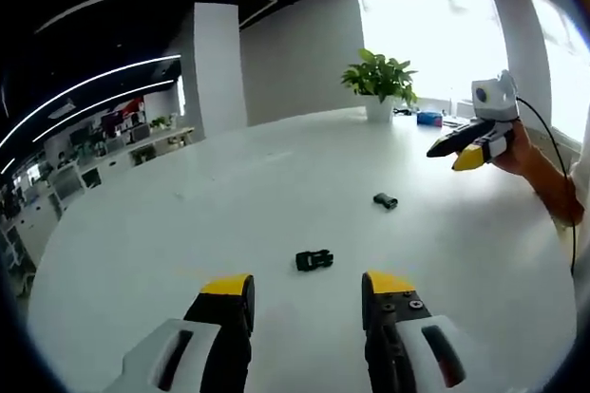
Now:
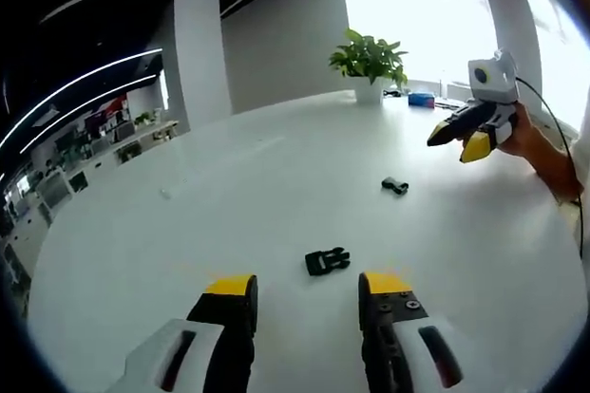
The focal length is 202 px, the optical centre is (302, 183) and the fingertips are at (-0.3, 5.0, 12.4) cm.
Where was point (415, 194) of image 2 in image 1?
[411, 209]
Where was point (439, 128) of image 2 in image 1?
[439, 142]
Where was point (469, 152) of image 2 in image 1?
[462, 162]
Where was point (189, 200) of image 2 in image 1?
[199, 204]
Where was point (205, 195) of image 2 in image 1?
[215, 200]
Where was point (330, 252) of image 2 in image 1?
[317, 252]
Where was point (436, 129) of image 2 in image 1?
[436, 143]
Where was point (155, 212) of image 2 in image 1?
[166, 212]
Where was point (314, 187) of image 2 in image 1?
[314, 198]
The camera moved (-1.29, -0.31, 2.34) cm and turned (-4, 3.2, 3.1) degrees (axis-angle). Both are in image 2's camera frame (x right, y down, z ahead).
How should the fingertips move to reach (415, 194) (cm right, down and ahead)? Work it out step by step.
In image 1: (411, 209)
Lens distortion: too large to triangulate
Depth: about 21.0 cm
Right of the camera: about 13.3 cm
Down from the camera: about 1.2 cm
From the fingertips = (right, down, depth) - fingertips = (13.3, 1.2, 21.0) - (-0.3, 5.0, 12.4) = (13.6, -3.8, 8.6) cm
Is that point where the fingertips would close? no
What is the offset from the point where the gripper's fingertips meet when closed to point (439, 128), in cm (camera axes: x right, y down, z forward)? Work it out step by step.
In image 1: (439, 142)
Lens distortion: too large to triangulate
Depth: about 23.4 cm
Right of the camera: about 19.8 cm
Down from the camera: about -8.0 cm
From the fingertips = (right, down, depth) - fingertips = (19.8, -8.0, 23.4) - (-0.3, 5.0, 12.4) = (20.1, -13.0, 11.0) cm
Is that point where the fingertips would close? no
